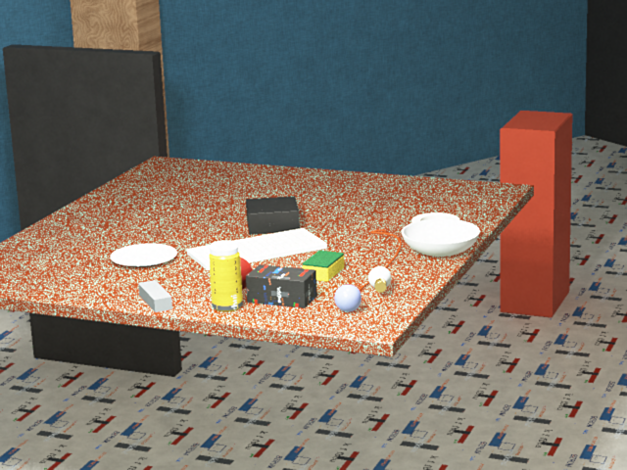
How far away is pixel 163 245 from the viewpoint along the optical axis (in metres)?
3.639

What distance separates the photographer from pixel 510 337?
4.959 meters

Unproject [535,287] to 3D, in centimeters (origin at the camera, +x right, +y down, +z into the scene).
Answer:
(73.2, 17.3, 508.8)

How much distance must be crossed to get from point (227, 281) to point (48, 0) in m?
2.636

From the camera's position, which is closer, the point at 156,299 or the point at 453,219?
the point at 156,299

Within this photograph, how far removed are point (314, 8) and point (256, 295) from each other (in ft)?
10.253

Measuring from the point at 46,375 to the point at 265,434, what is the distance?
0.840m

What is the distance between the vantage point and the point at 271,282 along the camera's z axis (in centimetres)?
326.4

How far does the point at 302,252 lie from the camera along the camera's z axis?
141.52 inches

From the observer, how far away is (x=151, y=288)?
10.904ft

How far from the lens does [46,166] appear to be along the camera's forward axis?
4686mm

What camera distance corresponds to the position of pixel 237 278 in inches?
127.47

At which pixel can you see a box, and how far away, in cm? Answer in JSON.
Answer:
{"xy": [272, 214], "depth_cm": 372.7}

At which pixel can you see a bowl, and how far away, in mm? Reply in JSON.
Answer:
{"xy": [440, 236], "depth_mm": 3632}

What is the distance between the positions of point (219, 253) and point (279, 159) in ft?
10.245

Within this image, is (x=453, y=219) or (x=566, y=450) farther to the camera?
(x=566, y=450)

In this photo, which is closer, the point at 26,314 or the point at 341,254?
the point at 341,254

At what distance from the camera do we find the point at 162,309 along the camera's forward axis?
327.1 centimetres

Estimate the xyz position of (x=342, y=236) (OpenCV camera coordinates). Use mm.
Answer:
(69, 4, 3702)
